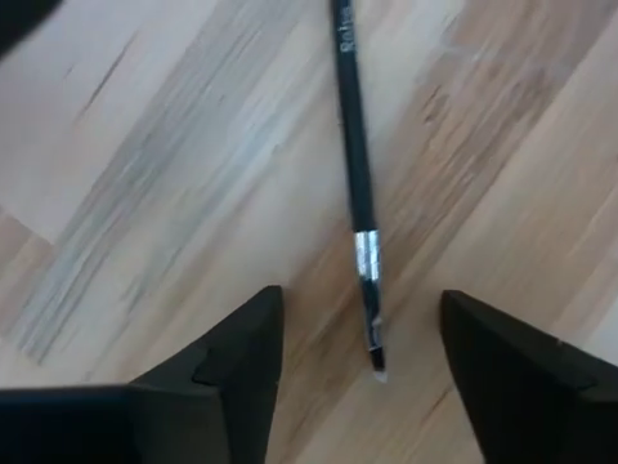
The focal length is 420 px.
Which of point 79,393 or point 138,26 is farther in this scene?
point 138,26

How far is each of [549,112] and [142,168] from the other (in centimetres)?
9.3

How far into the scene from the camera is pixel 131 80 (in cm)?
9.8

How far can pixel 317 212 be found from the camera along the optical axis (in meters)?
0.10

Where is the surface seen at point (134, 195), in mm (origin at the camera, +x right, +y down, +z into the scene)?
(-40, -9, 99)

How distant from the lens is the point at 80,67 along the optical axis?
0.10 meters

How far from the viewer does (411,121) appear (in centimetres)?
9.3

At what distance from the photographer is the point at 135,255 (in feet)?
0.33

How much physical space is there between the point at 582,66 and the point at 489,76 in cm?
2.1

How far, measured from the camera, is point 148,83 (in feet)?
0.32

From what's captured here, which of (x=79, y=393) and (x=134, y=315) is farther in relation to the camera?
(x=134, y=315)

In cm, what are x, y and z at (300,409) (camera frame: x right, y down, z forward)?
(-0.2, 4.2, 9.9)

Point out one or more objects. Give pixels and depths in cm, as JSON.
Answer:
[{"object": "paintbrush", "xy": [355, 181], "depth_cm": 9.3}]

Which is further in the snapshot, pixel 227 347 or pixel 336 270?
pixel 336 270

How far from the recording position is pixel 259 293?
0.10 m

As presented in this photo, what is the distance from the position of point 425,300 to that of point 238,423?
5.1cm

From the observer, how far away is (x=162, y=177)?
0.323 ft
